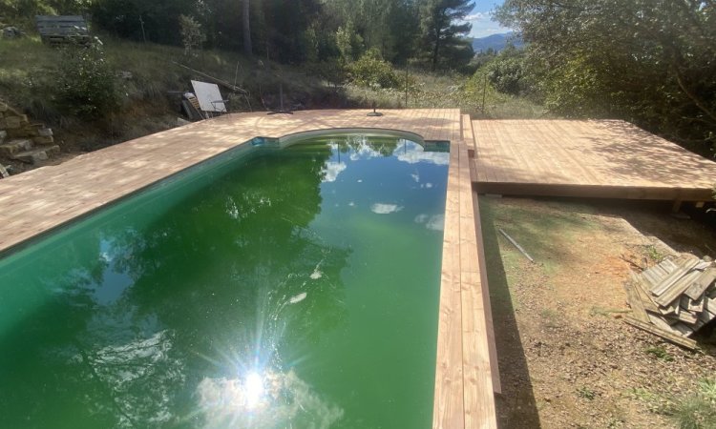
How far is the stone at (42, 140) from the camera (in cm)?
510.2
